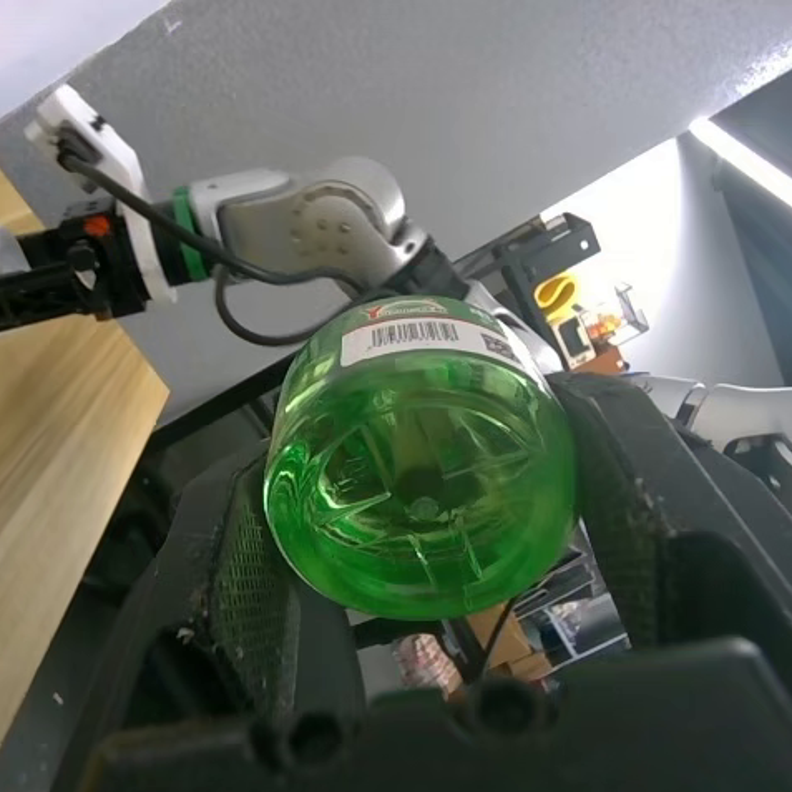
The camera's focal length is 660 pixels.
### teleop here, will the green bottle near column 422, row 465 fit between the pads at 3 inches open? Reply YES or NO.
YES

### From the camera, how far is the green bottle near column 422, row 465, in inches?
4 inches

